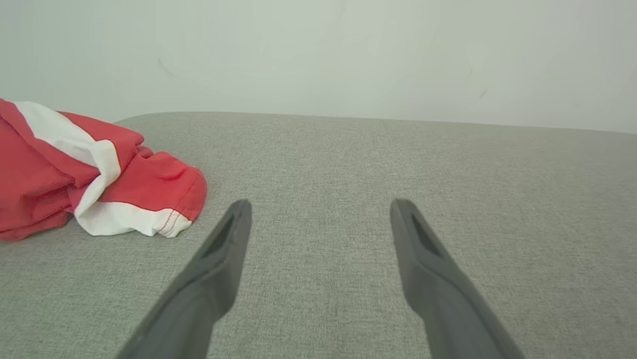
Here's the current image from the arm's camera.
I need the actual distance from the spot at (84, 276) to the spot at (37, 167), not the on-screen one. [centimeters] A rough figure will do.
10 cm
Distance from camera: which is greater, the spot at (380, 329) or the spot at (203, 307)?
The spot at (380, 329)
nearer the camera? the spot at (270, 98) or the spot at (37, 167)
The spot at (37, 167)
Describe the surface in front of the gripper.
A flat grey, fabric-like surface
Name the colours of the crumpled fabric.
Red and white
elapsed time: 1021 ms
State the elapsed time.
1021 ms
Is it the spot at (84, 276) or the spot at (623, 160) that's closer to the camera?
The spot at (84, 276)
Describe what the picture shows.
A crumpled red and white cloth lies at the left of a grey surface in front of a pale wall, with two dark gripper fingers in the foreground.
